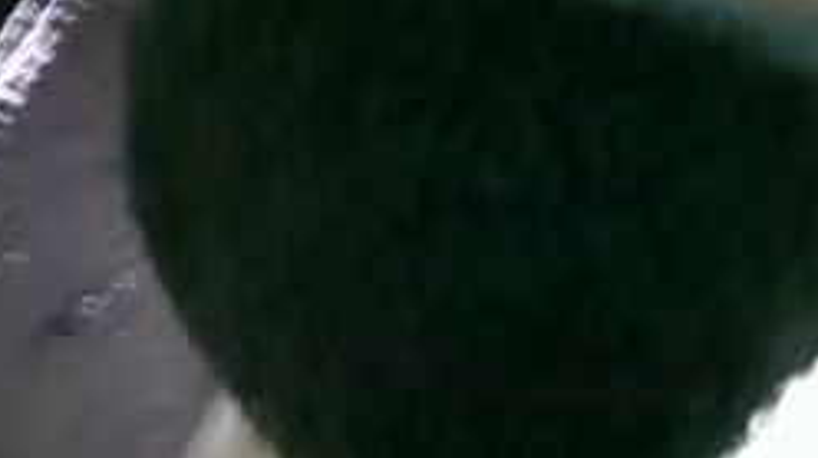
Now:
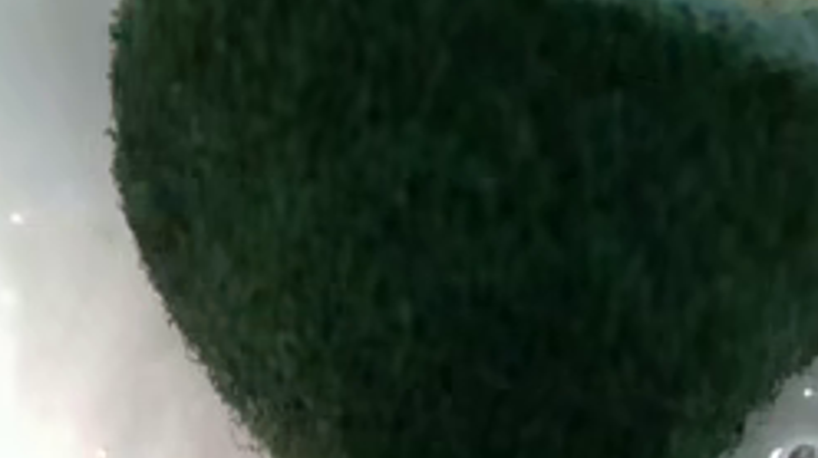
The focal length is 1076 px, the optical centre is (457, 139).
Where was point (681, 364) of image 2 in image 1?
on the gripper
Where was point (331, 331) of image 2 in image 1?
on the gripper
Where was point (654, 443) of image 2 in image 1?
on the gripper
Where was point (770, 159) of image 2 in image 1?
on the gripper
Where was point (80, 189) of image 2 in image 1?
out of view
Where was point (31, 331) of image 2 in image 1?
out of view
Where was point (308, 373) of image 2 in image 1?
on the gripper
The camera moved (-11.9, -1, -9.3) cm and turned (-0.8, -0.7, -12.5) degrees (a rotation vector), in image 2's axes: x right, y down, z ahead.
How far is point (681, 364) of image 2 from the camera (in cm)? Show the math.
In image 1: it moves with the camera, so can't triangulate
Estimated depth ≈ 6.5 cm
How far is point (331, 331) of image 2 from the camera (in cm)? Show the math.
In image 1: it moves with the camera, so can't triangulate
Estimated depth ≈ 6.5 cm
